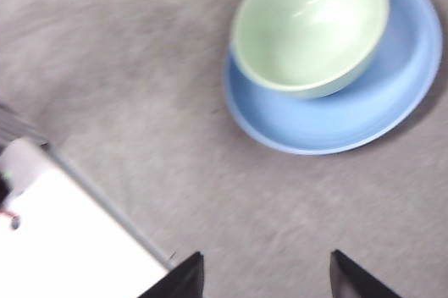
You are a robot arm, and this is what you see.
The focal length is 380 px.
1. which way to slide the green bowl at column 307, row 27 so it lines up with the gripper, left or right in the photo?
left
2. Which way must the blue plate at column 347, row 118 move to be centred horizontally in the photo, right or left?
left
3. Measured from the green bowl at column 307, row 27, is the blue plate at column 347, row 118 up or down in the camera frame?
down
